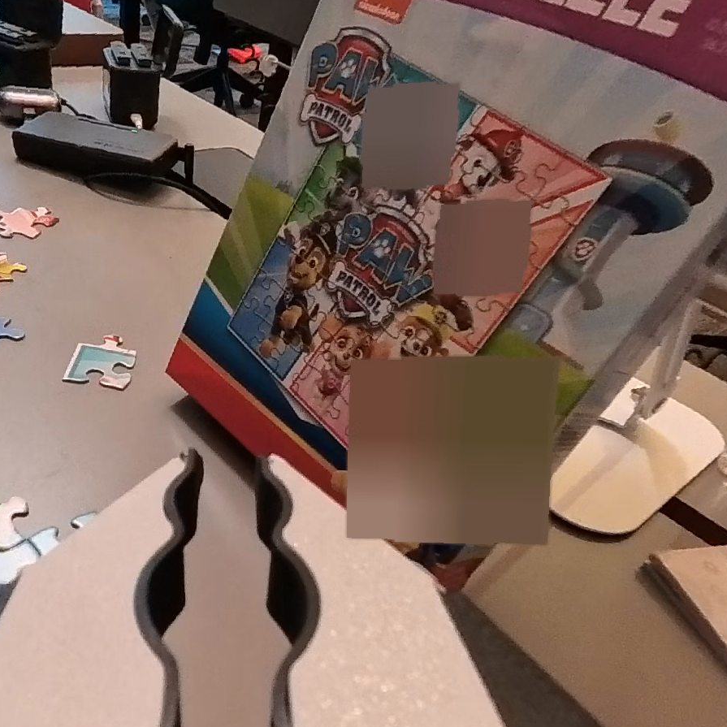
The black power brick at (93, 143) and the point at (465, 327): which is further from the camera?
The black power brick at (93, 143).

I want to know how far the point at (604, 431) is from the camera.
419 mm.

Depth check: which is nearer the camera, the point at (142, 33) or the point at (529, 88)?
The point at (529, 88).

